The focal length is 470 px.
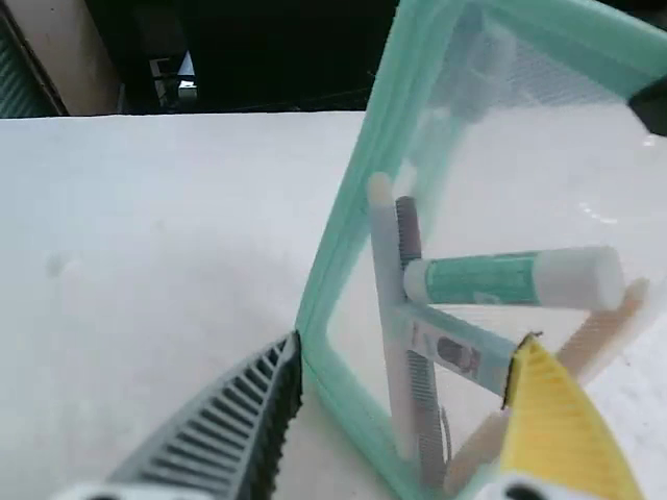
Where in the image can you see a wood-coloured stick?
(600,329)

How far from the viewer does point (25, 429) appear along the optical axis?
246 mm

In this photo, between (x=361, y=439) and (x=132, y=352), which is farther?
(x=132, y=352)

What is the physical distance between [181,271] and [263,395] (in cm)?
24.1

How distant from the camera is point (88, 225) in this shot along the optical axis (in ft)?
1.155

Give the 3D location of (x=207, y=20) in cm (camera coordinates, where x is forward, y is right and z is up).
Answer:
(61.2, -16.3, 29.8)

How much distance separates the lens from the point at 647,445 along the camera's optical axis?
0.831 feet

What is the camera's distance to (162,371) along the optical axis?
272mm

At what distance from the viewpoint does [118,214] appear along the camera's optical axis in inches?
14.27

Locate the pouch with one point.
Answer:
(354, 240)

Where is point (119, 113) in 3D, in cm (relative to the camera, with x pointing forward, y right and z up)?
(128.6, -58.3, 37.4)

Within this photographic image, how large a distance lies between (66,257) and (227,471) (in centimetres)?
30.2

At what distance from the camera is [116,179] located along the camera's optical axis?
1.281 feet

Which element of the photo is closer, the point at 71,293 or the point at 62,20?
the point at 71,293

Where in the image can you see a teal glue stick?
(500,279)

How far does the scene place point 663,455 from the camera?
0.249 m

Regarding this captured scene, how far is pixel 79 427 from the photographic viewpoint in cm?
24.8

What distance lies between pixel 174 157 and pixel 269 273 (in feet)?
0.528

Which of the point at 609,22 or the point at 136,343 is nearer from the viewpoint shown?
the point at 609,22

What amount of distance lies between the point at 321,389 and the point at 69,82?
104.4 centimetres
